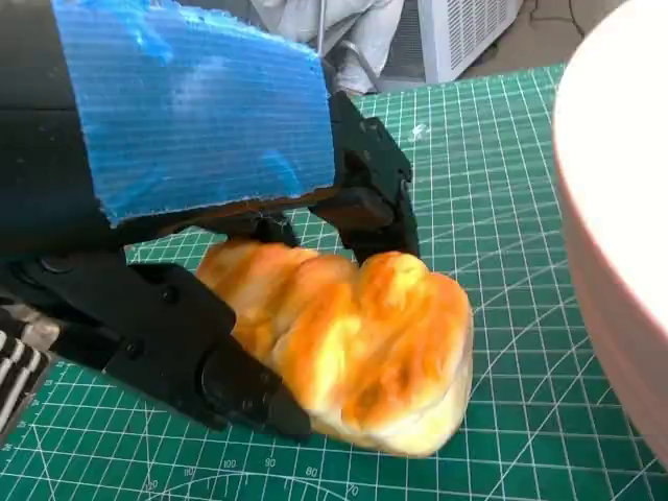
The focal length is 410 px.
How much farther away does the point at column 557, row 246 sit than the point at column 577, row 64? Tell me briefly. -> About 85 millimeters further away.
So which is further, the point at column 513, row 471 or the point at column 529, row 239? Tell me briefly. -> It's the point at column 529, row 239.
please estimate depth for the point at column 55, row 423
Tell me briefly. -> Roughly 179 millimeters.
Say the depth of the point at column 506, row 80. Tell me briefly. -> Somewhere near 278 millimeters.
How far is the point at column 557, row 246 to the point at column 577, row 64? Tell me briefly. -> 103 millimeters
